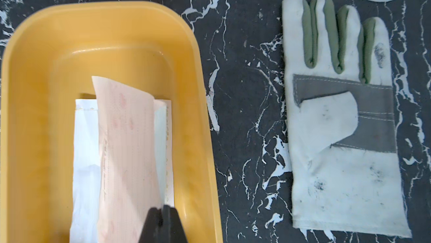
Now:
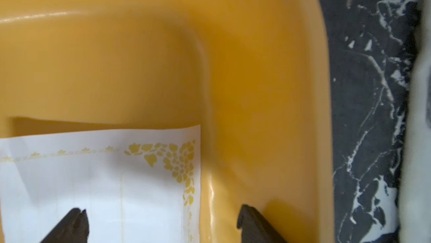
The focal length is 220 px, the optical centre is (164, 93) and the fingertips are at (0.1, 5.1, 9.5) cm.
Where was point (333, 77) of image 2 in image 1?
[240, 79]
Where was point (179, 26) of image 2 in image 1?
[160, 54]
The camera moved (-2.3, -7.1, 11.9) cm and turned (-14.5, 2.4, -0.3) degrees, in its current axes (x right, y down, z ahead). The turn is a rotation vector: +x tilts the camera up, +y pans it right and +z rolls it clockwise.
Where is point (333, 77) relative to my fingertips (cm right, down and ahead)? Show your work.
Match in image 1: (240, 79)
Lens distortion: small
With the camera's turn undone = (240, 79) rotated by (14.5, -2.4, 0.3) degrees = (233, 22)
Disparity in x = 233 − 333 = -100 px
Pixels from centre = 233 − 164 = 69 px
Depth = (focal length × move right − pixels from centre × move ahead) ÷ disparity = (220 × (-2.3) − 69 × 11.9) ÷ (-100) = (-506 − 821.1) ÷ (-100) = -1327.1 ÷ (-100) = 13.3 cm
Right of the camera = (x − centre x) × depth ÷ focal length = (333 − 164) × 13.3 ÷ 220 = 10.2 cm
Down from the camera = (y − centre y) × depth ÷ focal length = (77 − 93) × 13.3 ÷ 220 = -1.0 cm
From the fingertips = (right, down, depth) − fingertips = (10.2, -1.0, 13.3) − (0.1, 5.1, 9.5) = (10.1, -6.1, 3.8) cm
Between the fingers? no
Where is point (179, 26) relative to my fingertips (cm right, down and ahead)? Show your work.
Match in image 1: (160, 54)
Lens distortion: small
With the camera's turn undone = (160, 54) rotated by (14.5, -2.4, 0.3) degrees = (150, -8)
Disparity in y = -8 − 26 = -34 px
Pixels from centre = -8 − 93 = -101 px
Depth = (focal length × move down − pixels from centre × move ahead) ÷ disparity = (220 × (-7.1) − (-101) × 11.9) ÷ (-34) = (-1562 − (-1201.9)) ÷ (-34) = -360.1 ÷ (-34) = 10.6 cm
Right of the camera ≈ 0.7 cm
Down from the camera ≈ -3.0 cm
From the fingertips = (right, down, depth) − fingertips = (0.7, -3.0, 10.6) − (0.1, 5.1, 9.5) = (0.6, -8.1, 1.1) cm
Between the fingers? no
